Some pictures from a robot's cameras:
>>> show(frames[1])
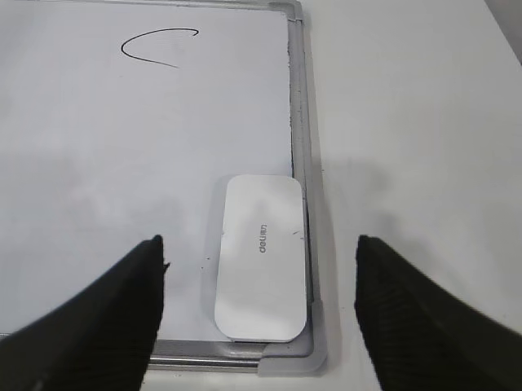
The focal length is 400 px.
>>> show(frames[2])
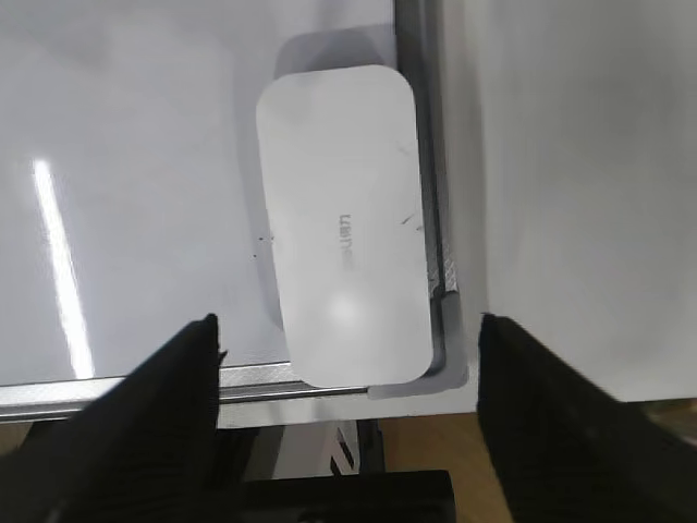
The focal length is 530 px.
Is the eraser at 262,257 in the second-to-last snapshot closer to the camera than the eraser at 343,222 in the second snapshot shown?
No

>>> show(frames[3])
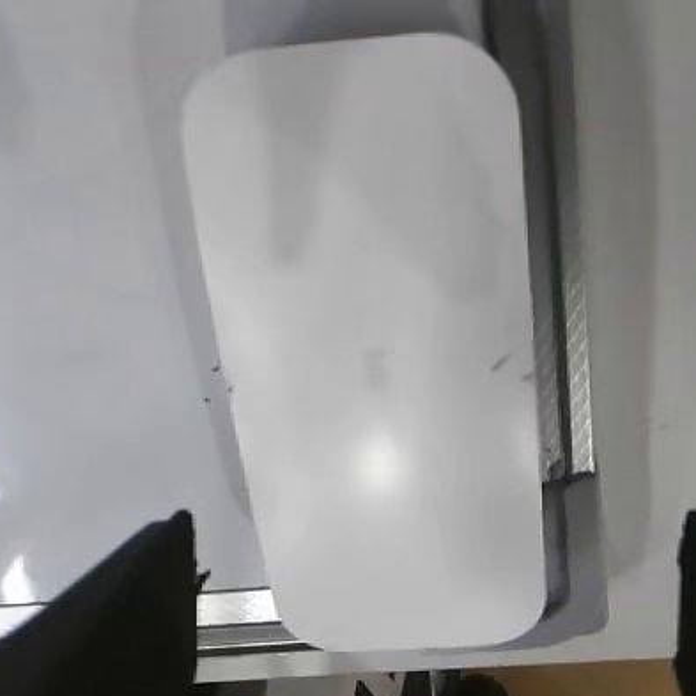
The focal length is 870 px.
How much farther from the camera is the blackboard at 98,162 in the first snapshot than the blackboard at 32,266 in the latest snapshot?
17.3 cm

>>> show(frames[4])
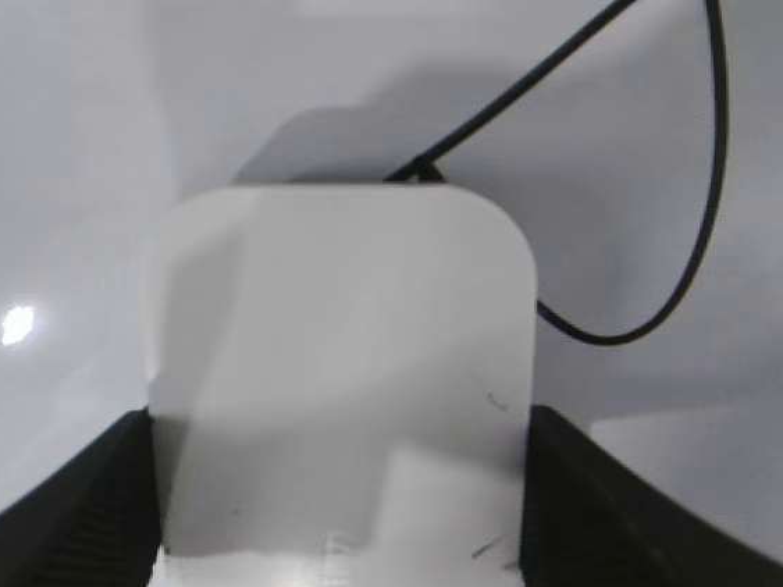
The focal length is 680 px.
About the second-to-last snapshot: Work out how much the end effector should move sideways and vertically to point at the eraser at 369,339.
Left 1.1 cm / up 1.3 cm

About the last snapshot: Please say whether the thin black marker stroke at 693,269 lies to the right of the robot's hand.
Yes

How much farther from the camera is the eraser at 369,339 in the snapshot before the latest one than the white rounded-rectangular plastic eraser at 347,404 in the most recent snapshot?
5.9 cm

